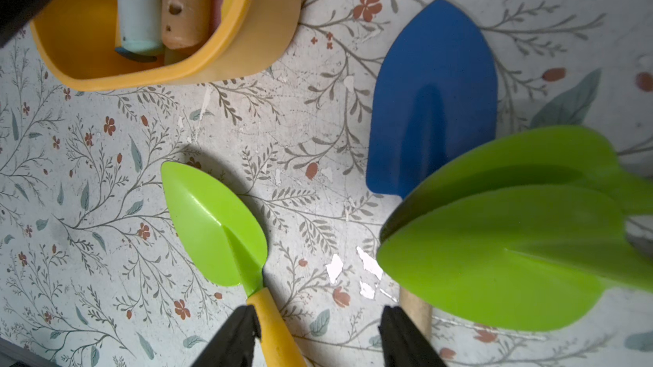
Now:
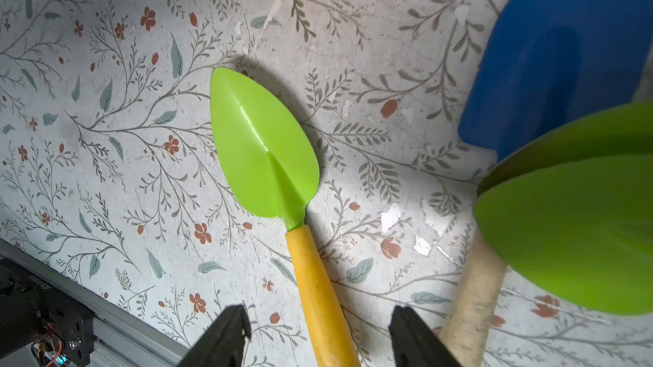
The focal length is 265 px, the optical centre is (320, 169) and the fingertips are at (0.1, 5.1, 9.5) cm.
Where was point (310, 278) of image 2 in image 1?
[271, 341]
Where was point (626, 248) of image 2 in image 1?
[527, 267]
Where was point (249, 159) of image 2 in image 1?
[206, 235]
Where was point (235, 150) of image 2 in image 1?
[192, 229]
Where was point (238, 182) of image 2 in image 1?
[201, 257]
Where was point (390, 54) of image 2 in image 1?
[302, 125]
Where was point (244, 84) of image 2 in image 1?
[188, 173]
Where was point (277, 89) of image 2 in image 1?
[220, 169]
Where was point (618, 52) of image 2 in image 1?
[474, 97]
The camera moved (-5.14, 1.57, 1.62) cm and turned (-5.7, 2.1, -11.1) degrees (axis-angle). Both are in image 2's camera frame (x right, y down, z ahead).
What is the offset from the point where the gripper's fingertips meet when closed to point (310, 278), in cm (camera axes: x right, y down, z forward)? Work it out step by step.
Match in image 1: (271, 341)
Lens distortion: small
With the camera's turn undone = (271, 341) rotated by (5.7, -2.1, 11.1) degrees = (236, 295)
Disparity in x = 236 - 310 = -74 px
Pixels from centre = 236 - 320 = -84 px
Depth = (focal length * move right - pixels from centre * move ahead) / disparity = (265 * (-5.14) - (-84) * 1.62) / (-74) = (-1362.1 - (-136.08)) / (-74) = -1226.02 / (-74) = 16.6 cm
Right of the camera: about -0.6 cm
Down from the camera: about 6.3 cm
Offset = (right, down, depth) - fingertips = (-0.6, 6.3, 16.6) - (0.1, 5.1, 9.5) = (-0.7, 1.2, 7.1) cm
Between the fingers? no
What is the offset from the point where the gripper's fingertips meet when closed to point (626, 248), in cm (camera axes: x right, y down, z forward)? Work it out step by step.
Match in image 1: (527, 267)
Lens distortion: small
With the camera's turn undone = (527, 267) rotated by (5.7, -2.1, 11.1) degrees = (486, 270)
Disparity in x = 486 - 626 = -140 px
Pixels from centre = 486 - 320 = 166 px
Depth = (focal length * move right - pixels from centre * move ahead) / disparity = (265 * (-5.14) - 166 * 1.62) / (-140) = (-1362.1 - 268.92) / (-140) = -1631.02 / (-140) = 11.7 cm
Right of the camera: about 13.5 cm
Down from the camera: about 3.2 cm
Offset = (right, down, depth) - fingertips = (13.5, 3.2, 11.7) - (0.1, 5.1, 9.5) = (13.4, -1.9, 2.2) cm
Between the fingers? no
